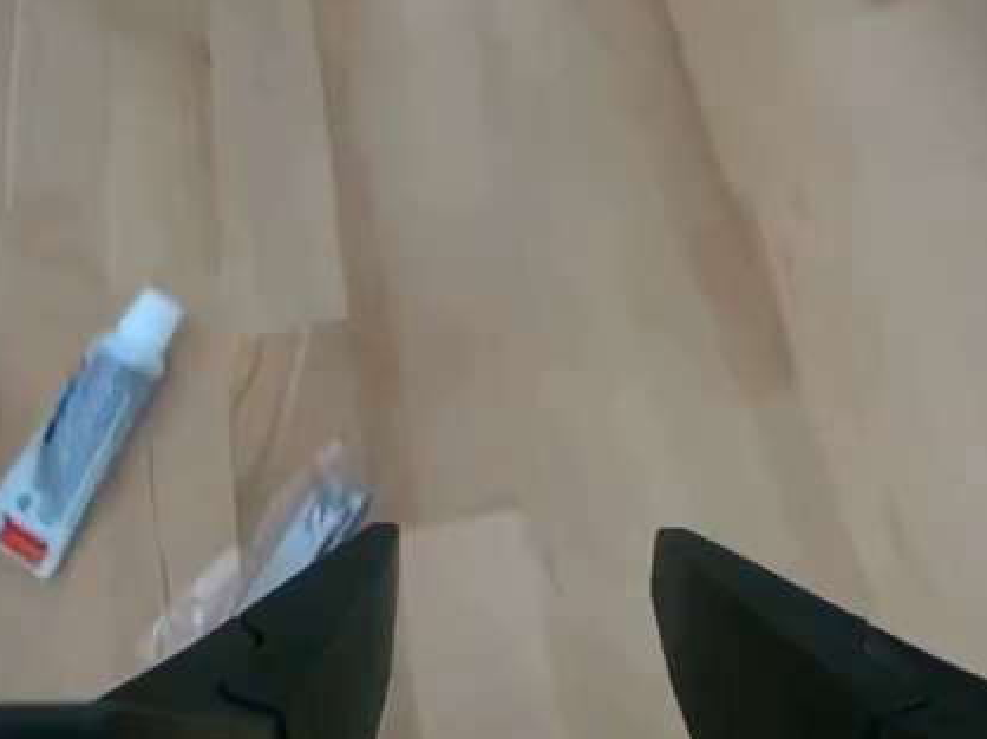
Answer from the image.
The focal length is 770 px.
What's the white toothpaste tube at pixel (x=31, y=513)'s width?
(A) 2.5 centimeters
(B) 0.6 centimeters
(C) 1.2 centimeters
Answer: (A)
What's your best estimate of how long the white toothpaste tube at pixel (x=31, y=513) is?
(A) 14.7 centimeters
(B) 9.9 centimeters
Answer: (B)
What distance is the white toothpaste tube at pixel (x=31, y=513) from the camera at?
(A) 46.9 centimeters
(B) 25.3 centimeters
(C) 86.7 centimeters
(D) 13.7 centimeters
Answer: (B)
